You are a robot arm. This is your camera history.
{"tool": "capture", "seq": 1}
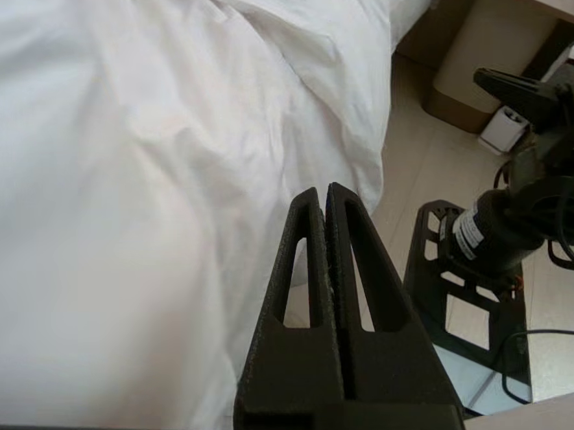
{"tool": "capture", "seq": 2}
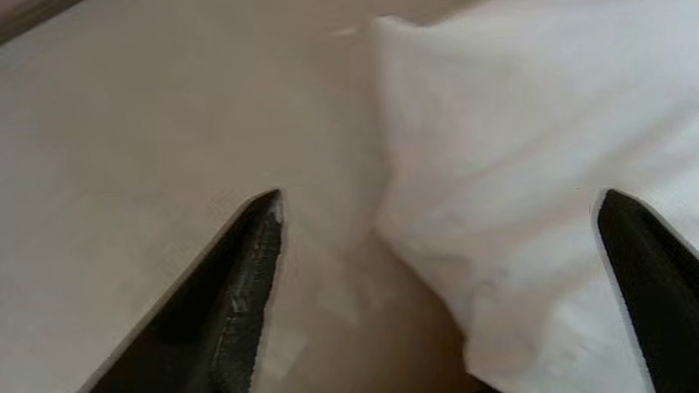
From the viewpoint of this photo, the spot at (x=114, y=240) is 75 centimetres away.
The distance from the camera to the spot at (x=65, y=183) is 76 centimetres.
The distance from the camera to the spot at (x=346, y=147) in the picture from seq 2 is 88 centimetres.
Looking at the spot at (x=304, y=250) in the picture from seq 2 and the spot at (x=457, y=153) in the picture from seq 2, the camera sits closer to the spot at (x=457, y=153) in the picture from seq 2.
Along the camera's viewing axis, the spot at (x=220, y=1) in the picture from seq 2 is 91 centimetres out.
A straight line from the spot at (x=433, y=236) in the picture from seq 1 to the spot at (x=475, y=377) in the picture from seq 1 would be 17 centimetres long.
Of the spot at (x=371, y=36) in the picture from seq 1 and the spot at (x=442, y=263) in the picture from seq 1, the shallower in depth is the spot at (x=442, y=263) in the picture from seq 1.
